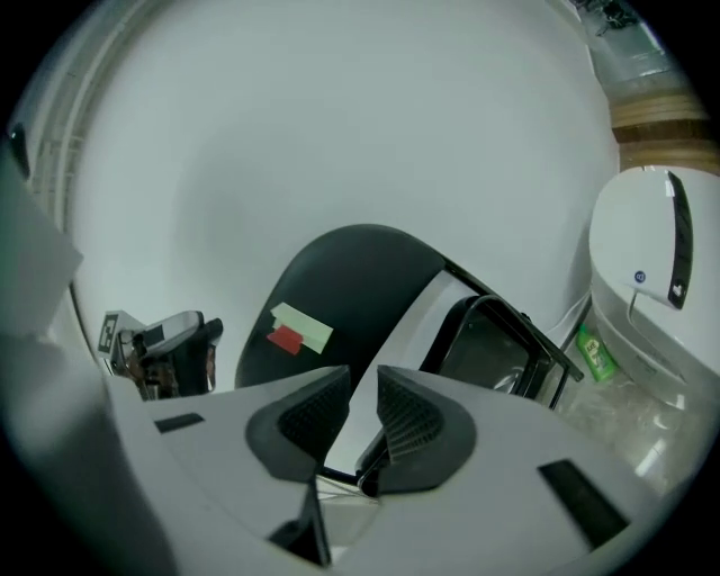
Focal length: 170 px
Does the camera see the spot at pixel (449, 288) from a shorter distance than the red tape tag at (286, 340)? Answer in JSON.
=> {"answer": false}
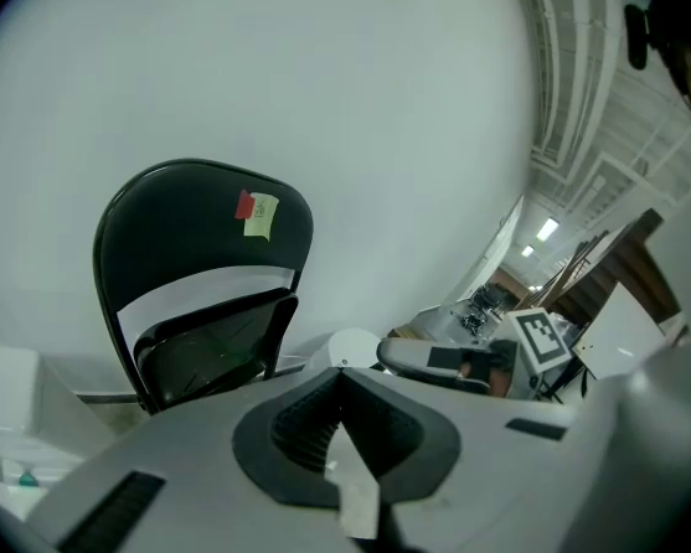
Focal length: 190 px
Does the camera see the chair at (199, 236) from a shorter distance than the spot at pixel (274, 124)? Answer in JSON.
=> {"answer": true}
